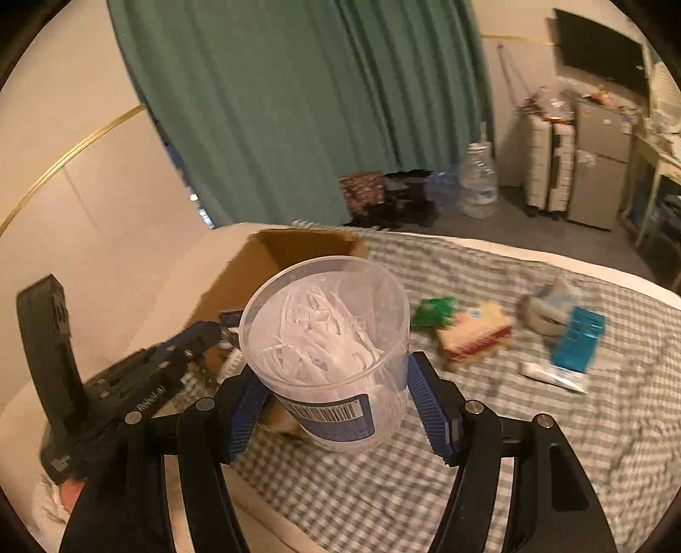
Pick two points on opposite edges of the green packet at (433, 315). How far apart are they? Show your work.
Actual size ≈ 4.7 cm
Edges: (431, 298), (435, 329)
Size in pixels = √((435 − 431)² + (329 − 298)²) = 31 px
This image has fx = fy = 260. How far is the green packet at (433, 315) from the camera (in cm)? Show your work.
Distance = focal length × actual size / size in pixels = 260 × 4.7 / 31 = 39.4 cm
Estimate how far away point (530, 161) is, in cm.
111.5
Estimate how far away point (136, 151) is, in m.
0.550
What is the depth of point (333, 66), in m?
1.283
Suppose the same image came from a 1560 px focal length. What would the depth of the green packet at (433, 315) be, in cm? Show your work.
Distance = focal length × actual size / size in pixels = 1560 × 4.7 / 31 = 236.5 cm
